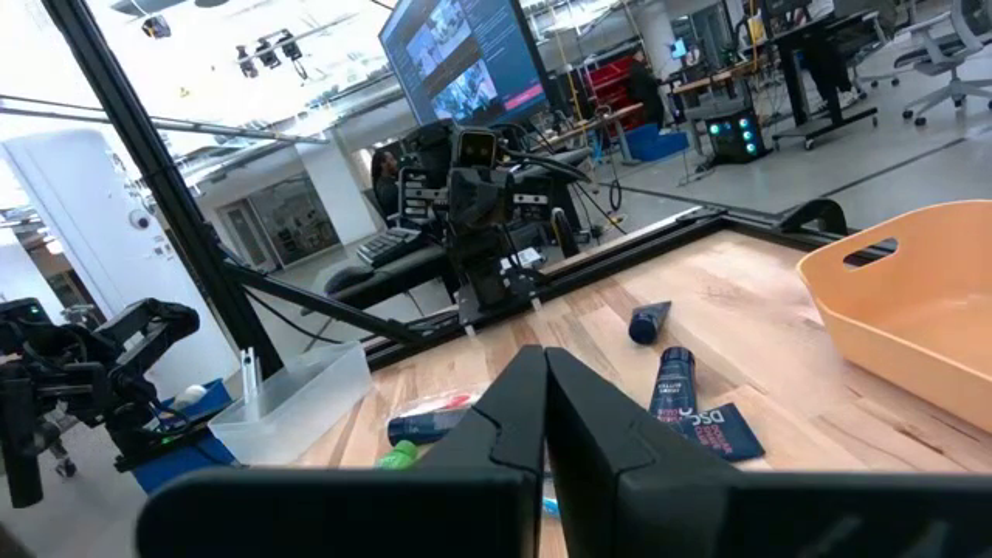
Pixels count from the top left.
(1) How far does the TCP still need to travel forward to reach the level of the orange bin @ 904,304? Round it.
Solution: 27 centimeters
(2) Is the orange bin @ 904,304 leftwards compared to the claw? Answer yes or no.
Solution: no
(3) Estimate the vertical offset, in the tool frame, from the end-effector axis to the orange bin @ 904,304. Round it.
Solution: down: 10 centimeters
